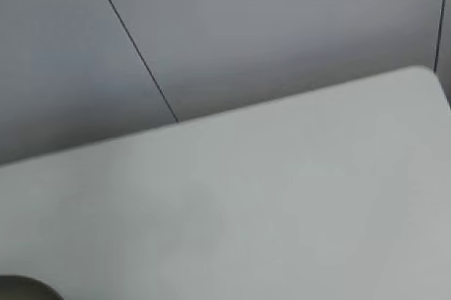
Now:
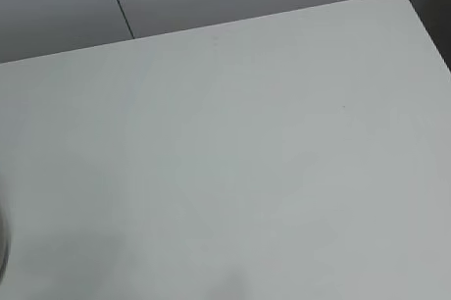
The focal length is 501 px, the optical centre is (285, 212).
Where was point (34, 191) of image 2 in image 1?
out of view
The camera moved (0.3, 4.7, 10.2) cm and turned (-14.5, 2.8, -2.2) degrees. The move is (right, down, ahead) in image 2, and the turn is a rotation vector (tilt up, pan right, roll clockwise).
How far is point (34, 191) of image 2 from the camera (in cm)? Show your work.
In image 1: out of view, so can't triangulate
Depth: about 47.4 cm
